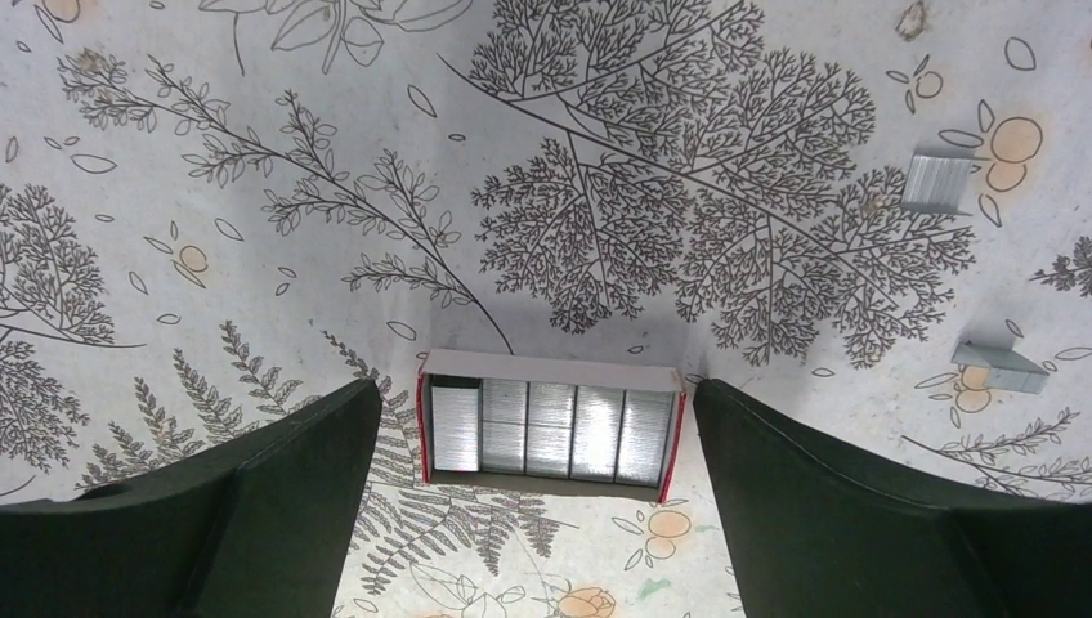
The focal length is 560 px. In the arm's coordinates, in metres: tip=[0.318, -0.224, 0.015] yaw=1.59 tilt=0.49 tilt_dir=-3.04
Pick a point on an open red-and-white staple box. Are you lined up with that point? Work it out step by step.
Open red-and-white staple box: pixel (551, 426)
Going straight down, the gripper lands at: (540, 384)
Gap right in the image ≈ 0.004 m
Gap up in the image ≈ -0.012 m
Image right, in the arm's axes = (cos(yaw), sin(yaw)) = (cos(1.59), sin(1.59)) = (-0.019, 1.000)
Image up, in the arm's axes = (-sin(yaw), cos(yaw)) = (-1.000, -0.019)
Move = gap right × image right + gap up × image up = 0.004 × (-0.019, 1.000) + (-0.012) × (-1.000, -0.019) = (0.012, 0.004) m
Target = tip + move = (0.318, -0.224) + (0.012, 0.004) = (0.330, -0.220) m
Distance to move = √(0.012² + 0.004²) = 0.013 m
Lined up (within 0.02 m)? 0.013 < 0.02, so yes
